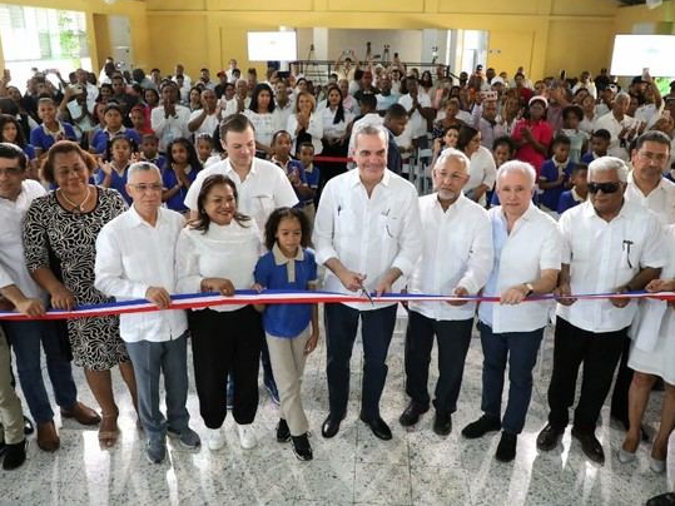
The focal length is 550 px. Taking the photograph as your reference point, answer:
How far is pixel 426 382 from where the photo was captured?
3.41 metres

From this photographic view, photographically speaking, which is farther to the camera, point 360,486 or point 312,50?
point 312,50

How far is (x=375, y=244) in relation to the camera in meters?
2.97

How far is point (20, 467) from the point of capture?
10.1 feet

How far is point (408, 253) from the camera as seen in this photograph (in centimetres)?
294

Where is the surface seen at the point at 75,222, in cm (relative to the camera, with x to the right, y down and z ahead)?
(-132, -16, 281)

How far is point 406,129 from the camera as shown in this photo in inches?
289

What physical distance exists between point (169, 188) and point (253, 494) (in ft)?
9.09

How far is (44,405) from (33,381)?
0.16 metres

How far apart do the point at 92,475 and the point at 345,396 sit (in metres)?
1.43

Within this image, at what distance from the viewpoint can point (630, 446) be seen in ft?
10.1

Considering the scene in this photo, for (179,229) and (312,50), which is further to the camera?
(312,50)

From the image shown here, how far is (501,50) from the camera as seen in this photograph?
18048 mm

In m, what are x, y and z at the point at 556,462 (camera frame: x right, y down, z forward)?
(1.23, 1.18, 3.08)

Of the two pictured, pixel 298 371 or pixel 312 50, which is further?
pixel 312 50

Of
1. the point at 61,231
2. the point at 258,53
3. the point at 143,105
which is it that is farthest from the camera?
the point at 258,53

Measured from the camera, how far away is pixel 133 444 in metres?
3.23

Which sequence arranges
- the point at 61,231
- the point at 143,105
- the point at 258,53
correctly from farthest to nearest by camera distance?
1. the point at 258,53
2. the point at 143,105
3. the point at 61,231

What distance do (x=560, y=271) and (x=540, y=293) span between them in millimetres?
205

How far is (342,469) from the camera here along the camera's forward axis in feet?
9.95

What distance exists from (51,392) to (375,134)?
2.76 meters

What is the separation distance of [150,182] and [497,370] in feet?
7.00

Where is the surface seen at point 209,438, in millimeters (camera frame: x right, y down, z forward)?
(-738, 1075, 3209)
